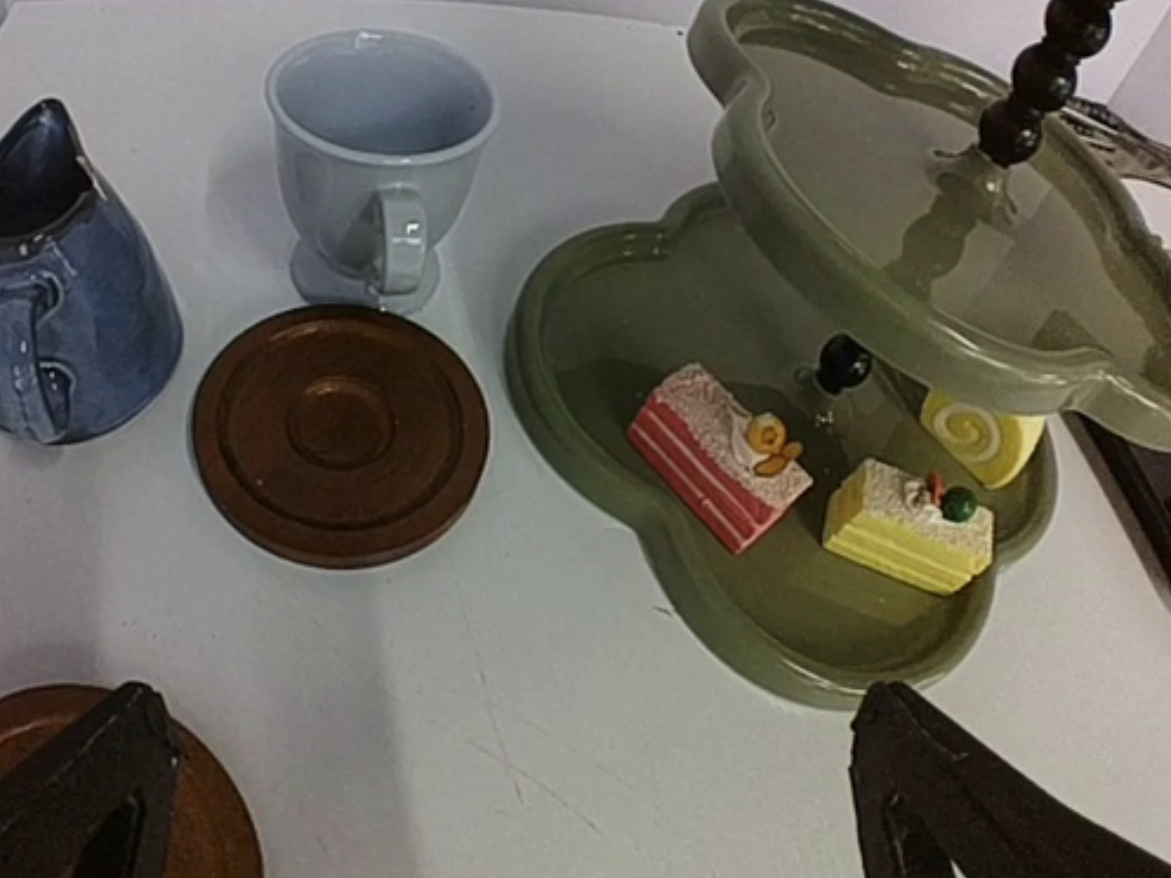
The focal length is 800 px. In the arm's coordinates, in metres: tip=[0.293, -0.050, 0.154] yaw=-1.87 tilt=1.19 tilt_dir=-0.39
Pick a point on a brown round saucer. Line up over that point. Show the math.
Brown round saucer: at (340, 424)
Going straight down, the gripper lands at: (408, 841)
Offset right in the image ≈ -0.036 m
Offset up in the image ≈ 0.144 m
Image right, in the arm's axes = (cos(yaw), sin(yaw)) = (cos(-1.87), sin(-1.87)) = (-0.295, -0.956)
Image up, in the arm's axes = (-sin(yaw), cos(yaw)) = (0.956, -0.295)
Move = offset right × image right + offset up × image up = -0.036 × (-0.295, -0.956) + 0.144 × (0.956, -0.295) = (0.148, -0.008) m
Goal = tip + move = (0.293, -0.050) + (0.148, -0.008) = (0.441, -0.058) m
Distance to move = √(0.148² + (-0.008)²) = 0.148 m
Lined up before moving (within 0.02 m)? 0.148 ≥ 0.02, so no
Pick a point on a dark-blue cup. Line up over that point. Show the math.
Dark-blue cup: at (62, 304)
Going straight down, the gripper lands at: (408, 841)
Offset right in the image ≈ -0.130 m
Offset up in the image ≈ 0.135 m
Image right, in the arm's axes = (cos(yaw), sin(yaw)) = (cos(-1.87), sin(-1.87)) = (-0.295, -0.956)
Image up, in the arm's axes = (-sin(yaw), cos(yaw)) = (0.956, -0.295)
Move = offset right × image right + offset up × image up = -0.130 × (-0.295, -0.956) + 0.135 × (0.956, -0.295) = (0.167, 0.084) m
Goal = tip + move = (0.293, -0.050) + (0.167, 0.084) = (0.460, 0.034) m
Distance to move = √(0.167² + 0.084²) = 0.187 m
Lined up before moving (within 0.02 m)? 0.187 ≥ 0.02, so no
